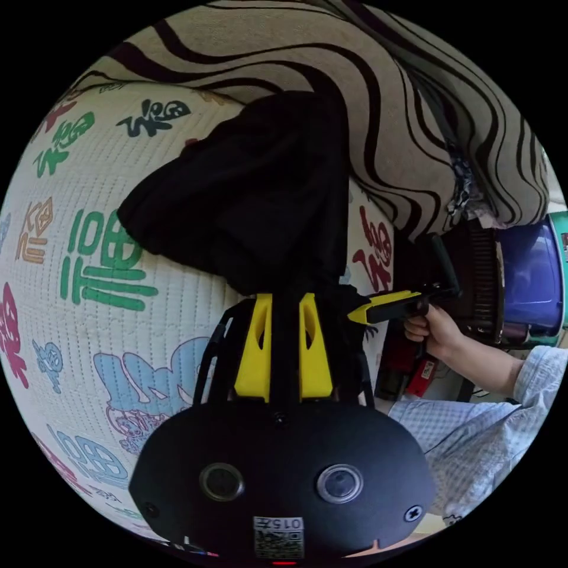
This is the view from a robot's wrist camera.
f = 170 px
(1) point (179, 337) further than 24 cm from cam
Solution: no
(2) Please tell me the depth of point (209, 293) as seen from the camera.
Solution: about 19 cm
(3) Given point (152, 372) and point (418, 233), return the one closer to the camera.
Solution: point (152, 372)
